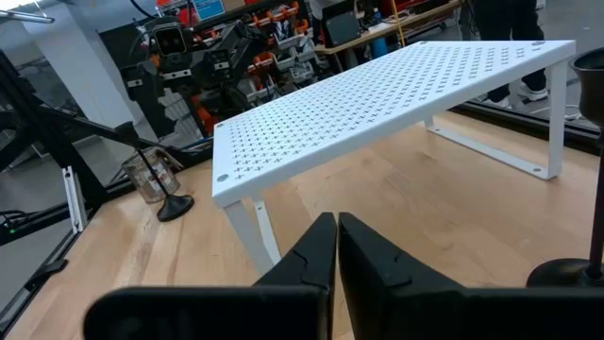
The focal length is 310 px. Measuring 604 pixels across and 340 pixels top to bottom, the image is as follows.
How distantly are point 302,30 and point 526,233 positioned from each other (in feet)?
7.292

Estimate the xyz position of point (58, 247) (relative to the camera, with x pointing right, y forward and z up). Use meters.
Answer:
(-0.465, 0.573, -0.143)

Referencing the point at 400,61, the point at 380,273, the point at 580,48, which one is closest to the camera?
the point at 380,273

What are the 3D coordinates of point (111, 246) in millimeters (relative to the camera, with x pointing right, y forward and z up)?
(-327, 517, -127)

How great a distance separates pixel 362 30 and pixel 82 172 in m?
2.239

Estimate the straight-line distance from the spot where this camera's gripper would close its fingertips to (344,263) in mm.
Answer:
20

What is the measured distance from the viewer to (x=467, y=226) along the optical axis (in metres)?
0.300

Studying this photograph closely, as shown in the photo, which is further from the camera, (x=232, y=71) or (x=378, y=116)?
(x=232, y=71)

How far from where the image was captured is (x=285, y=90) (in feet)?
7.862

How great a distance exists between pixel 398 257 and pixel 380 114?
7.74 inches

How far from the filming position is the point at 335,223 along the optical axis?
0.311ft

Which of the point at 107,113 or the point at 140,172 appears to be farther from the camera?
the point at 107,113

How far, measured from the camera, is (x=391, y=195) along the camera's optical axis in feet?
1.262

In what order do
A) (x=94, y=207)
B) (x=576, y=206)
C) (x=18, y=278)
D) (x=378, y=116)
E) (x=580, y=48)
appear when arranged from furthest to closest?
(x=580, y=48), (x=94, y=207), (x=18, y=278), (x=576, y=206), (x=378, y=116)

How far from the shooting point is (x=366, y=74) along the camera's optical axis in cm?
38.6

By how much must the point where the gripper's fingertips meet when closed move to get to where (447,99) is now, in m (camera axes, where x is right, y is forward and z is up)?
(0.104, 0.135, 0.077)

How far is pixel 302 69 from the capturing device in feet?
7.495

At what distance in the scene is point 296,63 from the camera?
2.243 m

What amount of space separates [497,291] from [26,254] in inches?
32.63

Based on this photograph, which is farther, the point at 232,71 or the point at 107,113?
the point at 107,113

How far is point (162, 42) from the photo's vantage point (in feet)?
1.718

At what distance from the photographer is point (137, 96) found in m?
0.512

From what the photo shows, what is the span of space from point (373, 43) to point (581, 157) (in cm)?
247.2

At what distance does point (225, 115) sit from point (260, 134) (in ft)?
1.366

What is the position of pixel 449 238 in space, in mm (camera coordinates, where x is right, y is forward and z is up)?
(141, 295, -64)

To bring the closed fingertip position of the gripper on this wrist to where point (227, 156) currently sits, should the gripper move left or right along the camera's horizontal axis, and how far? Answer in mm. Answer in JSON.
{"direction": "left", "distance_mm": 82}

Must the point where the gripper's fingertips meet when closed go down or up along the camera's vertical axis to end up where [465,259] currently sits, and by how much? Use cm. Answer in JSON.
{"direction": "down", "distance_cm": 5.8}
